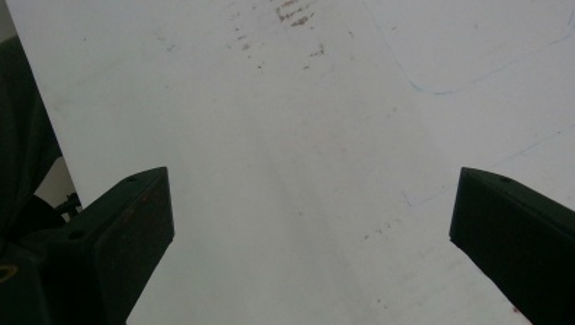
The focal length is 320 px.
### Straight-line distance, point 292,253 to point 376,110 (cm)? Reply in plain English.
I'd say 14.1 cm.

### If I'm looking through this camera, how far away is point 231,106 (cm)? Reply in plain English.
It's 27.4 cm away.

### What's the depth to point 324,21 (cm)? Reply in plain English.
Somewhere near 28.6 cm.

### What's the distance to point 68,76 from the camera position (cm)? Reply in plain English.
I'd say 27.6 cm.

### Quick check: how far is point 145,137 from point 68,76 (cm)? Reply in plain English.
Somewhere around 9.2 cm.

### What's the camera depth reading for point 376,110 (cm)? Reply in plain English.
About 27.5 cm from the camera.

